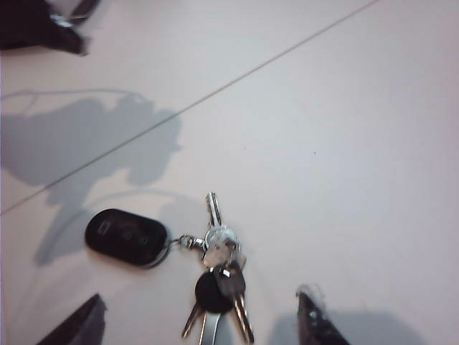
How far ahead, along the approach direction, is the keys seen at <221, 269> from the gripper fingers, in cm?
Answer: roughly 8.7 cm
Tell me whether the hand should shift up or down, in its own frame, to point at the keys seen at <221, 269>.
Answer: down
